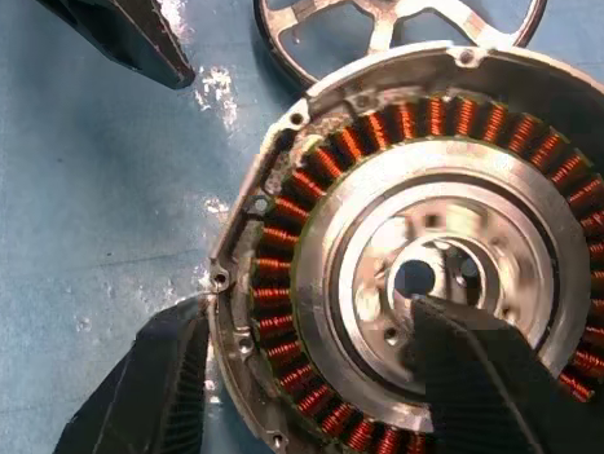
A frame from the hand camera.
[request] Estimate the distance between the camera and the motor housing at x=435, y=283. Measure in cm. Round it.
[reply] 11
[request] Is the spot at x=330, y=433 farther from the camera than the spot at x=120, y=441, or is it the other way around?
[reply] spot at x=330, y=433
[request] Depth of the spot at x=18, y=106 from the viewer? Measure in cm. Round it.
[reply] 15
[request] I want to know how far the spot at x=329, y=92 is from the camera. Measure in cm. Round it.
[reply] 11
